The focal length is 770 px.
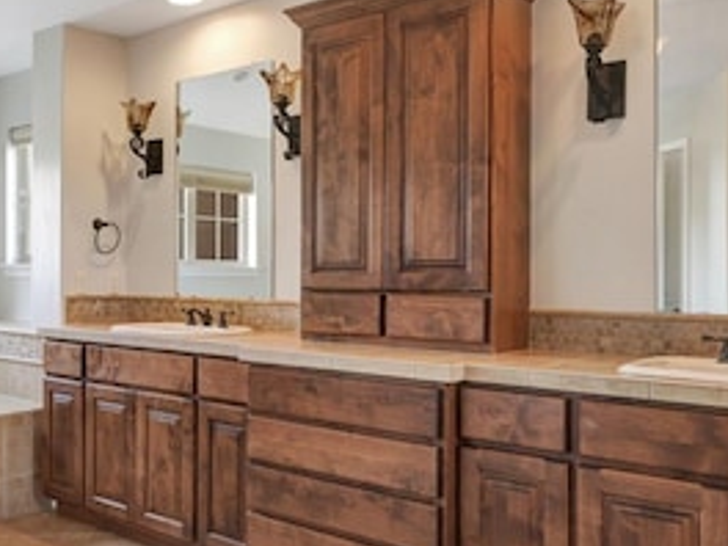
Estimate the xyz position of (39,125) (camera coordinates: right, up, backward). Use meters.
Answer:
(-1.73, 0.79, -3.86)

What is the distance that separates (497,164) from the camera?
8.67 ft

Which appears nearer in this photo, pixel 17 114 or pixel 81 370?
pixel 81 370

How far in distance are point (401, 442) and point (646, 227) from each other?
1064 millimetres

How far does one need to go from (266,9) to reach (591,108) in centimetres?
156

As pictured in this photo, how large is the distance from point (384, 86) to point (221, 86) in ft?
3.88

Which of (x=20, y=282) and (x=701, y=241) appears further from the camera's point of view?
(x=20, y=282)

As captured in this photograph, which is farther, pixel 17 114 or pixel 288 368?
pixel 17 114

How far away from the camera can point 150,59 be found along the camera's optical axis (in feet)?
13.0

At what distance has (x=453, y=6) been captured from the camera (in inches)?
105

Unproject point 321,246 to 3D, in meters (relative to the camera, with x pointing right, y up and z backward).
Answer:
(-0.18, 0.10, -2.94)

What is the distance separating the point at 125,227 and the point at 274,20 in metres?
1.34

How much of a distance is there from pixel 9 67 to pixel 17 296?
57.3 inches

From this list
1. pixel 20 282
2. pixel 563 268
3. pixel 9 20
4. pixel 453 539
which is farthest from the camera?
pixel 20 282

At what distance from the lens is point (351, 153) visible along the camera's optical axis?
2859mm

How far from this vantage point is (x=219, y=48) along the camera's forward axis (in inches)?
145

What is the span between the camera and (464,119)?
2.64 meters

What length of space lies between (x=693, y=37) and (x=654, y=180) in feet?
1.47

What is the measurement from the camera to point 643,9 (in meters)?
2.72

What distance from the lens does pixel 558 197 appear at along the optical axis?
2832 mm

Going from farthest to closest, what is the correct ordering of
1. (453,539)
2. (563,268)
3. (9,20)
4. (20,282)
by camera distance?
(20,282) > (9,20) > (563,268) > (453,539)

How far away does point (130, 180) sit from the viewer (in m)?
4.00

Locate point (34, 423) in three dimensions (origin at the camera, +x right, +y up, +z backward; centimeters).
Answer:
(-160, -73, -351)
